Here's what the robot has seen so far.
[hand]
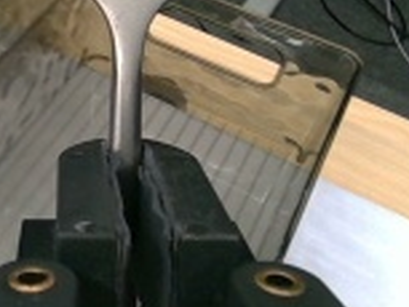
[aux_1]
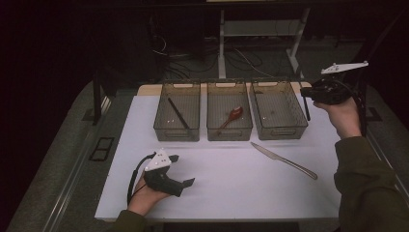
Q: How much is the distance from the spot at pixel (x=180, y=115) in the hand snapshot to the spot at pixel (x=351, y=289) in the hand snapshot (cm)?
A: 13.4
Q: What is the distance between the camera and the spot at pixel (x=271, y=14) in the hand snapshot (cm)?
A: 155.4
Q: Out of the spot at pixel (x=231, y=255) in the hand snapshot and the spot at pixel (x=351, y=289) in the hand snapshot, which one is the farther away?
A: spot at pixel (x=351, y=289) in the hand snapshot
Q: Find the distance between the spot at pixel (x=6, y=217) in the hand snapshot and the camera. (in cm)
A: 29.5
